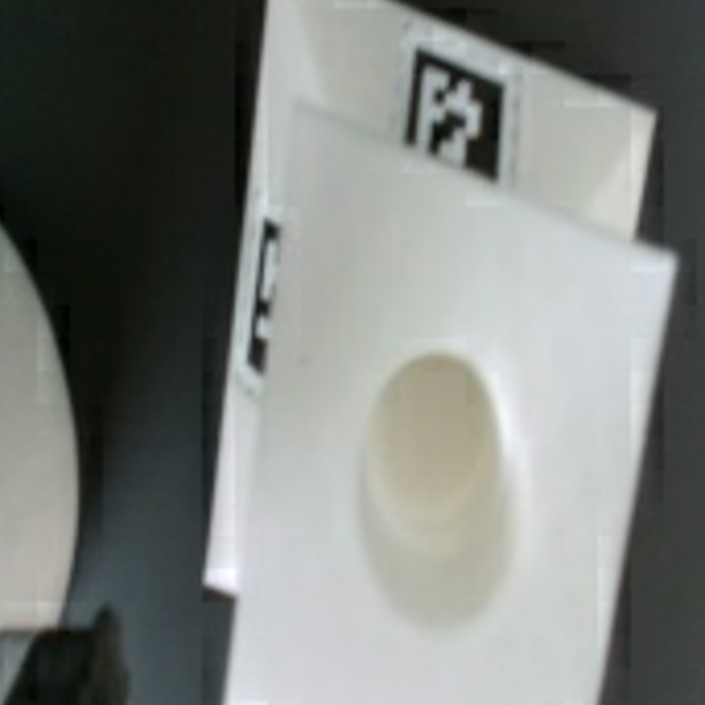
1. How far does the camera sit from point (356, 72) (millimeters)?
143
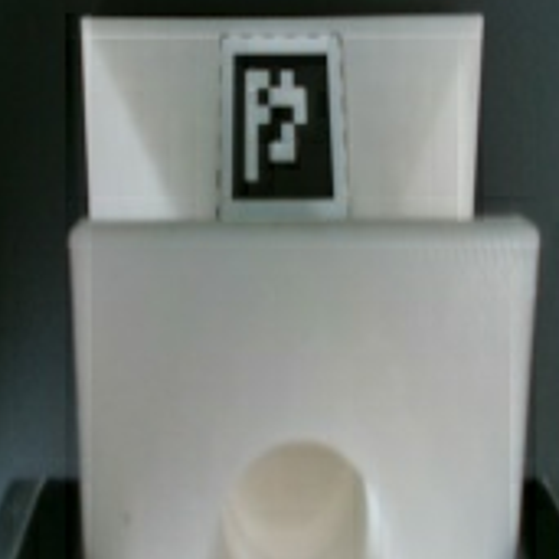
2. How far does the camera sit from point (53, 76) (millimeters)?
118
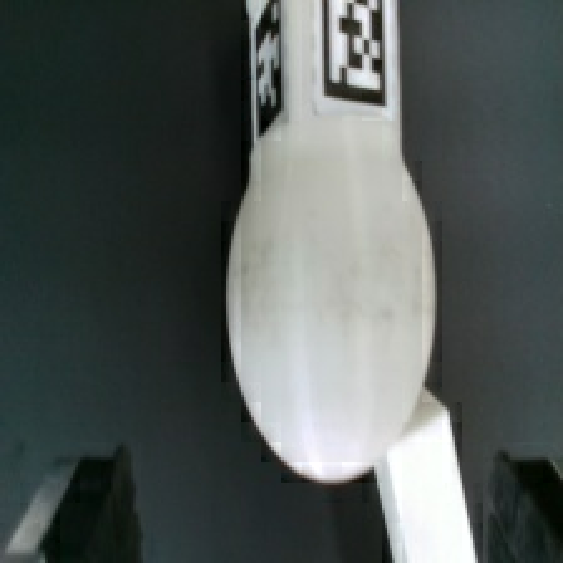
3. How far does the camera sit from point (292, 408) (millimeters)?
95
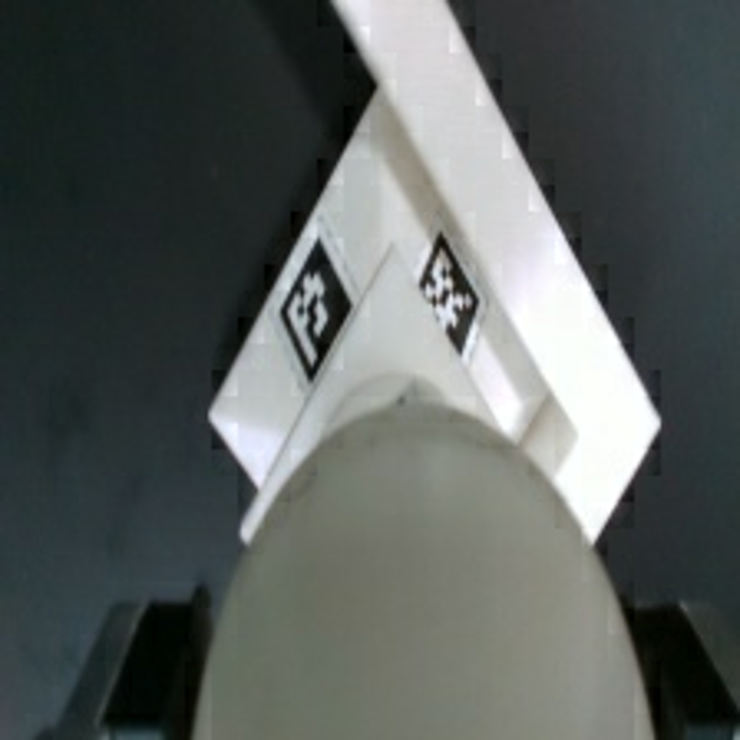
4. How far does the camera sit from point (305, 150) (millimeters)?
178
